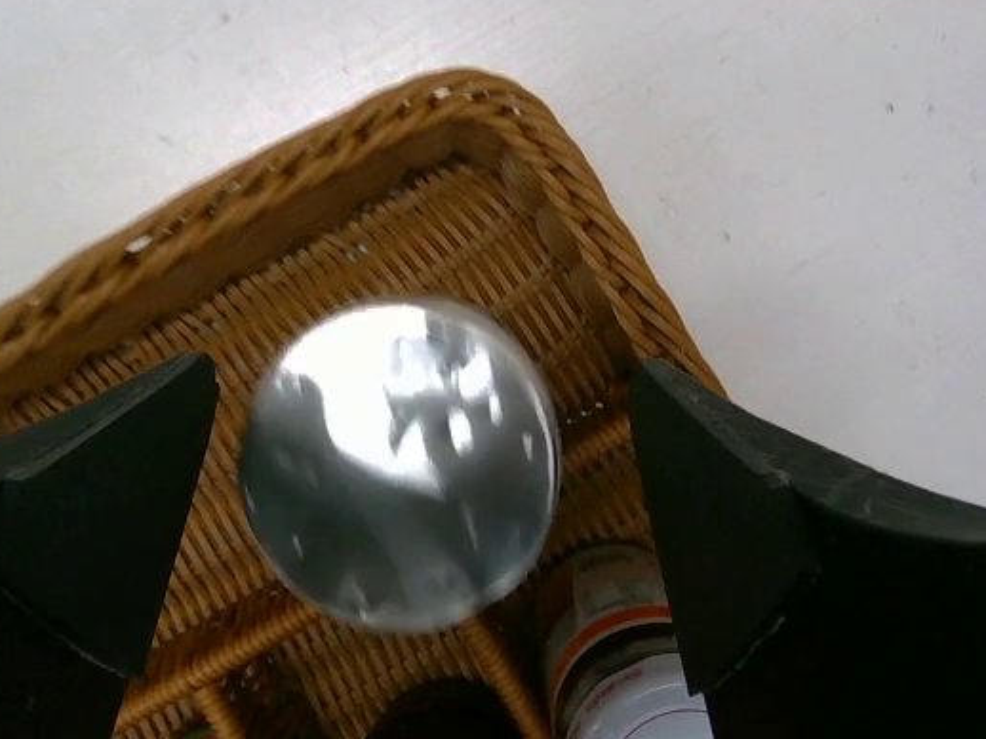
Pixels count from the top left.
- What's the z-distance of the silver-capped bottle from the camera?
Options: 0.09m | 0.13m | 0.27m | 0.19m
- 0.13m
